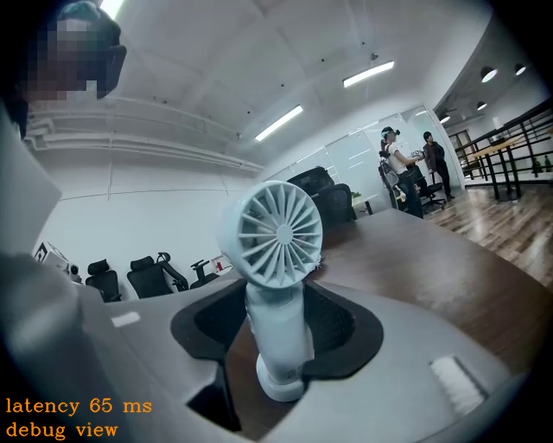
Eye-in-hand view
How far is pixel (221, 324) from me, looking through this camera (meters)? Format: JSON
{"estimate_m": 0.07}
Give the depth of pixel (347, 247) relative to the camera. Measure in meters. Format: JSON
{"estimate_m": 0.39}
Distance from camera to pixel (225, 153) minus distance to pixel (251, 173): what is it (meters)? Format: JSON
{"estimate_m": -0.92}
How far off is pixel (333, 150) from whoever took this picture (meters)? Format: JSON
{"estimate_m": 3.06}
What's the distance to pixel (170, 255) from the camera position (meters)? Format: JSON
{"estimate_m": 1.75}
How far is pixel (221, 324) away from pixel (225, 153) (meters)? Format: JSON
{"estimate_m": 4.11}
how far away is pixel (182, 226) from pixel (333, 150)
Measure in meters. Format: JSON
{"estimate_m": 3.82}
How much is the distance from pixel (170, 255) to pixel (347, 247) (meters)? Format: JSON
{"estimate_m": 2.45}
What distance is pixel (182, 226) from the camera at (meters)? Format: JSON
{"estimate_m": 2.08}
